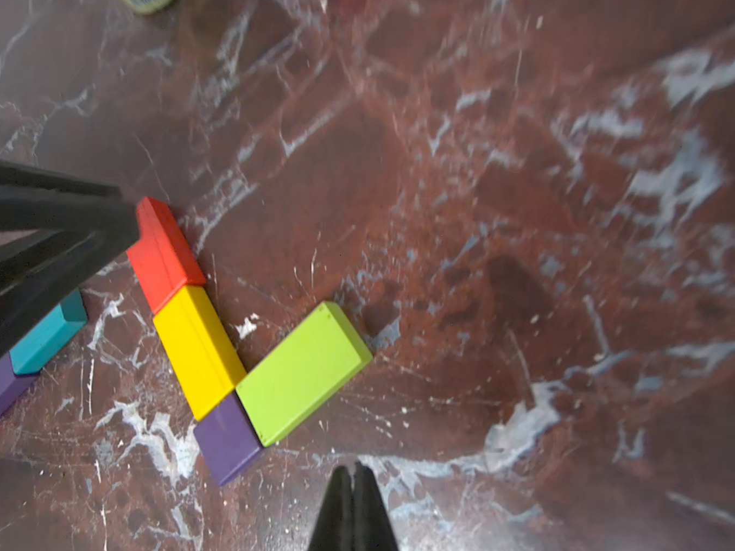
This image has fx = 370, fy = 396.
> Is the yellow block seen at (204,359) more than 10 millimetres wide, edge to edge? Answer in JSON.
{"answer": true}
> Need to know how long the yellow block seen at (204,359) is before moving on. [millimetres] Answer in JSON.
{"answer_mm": 58}
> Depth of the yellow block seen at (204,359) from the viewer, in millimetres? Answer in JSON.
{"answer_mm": 184}
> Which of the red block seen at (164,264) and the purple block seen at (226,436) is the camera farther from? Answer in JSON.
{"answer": "red block"}
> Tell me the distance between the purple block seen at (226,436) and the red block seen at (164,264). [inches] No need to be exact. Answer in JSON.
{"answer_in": 4}
